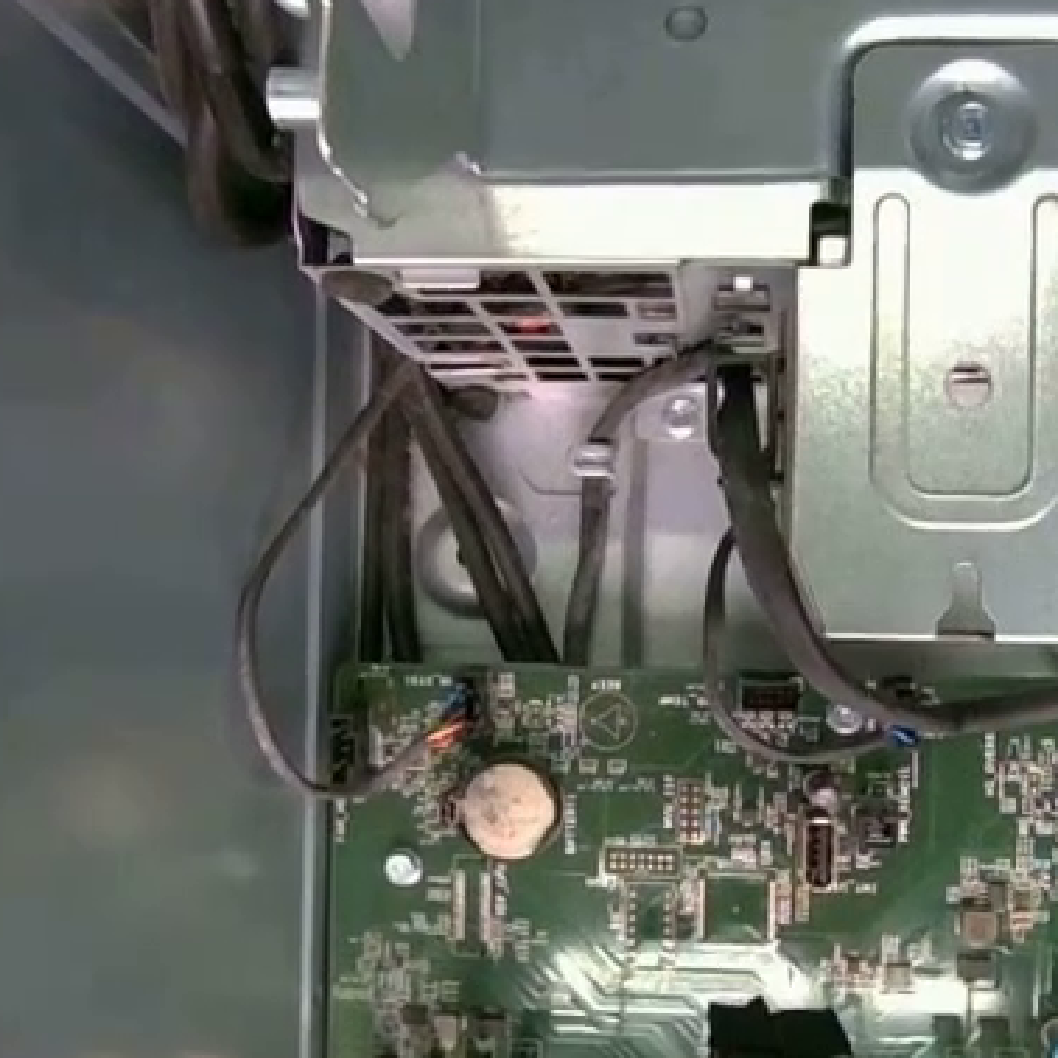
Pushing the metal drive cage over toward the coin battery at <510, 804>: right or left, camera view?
left
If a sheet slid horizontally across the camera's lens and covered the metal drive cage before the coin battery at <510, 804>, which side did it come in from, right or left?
right
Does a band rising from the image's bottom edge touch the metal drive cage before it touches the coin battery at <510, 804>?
no
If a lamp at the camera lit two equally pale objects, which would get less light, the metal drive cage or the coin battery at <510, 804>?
the coin battery
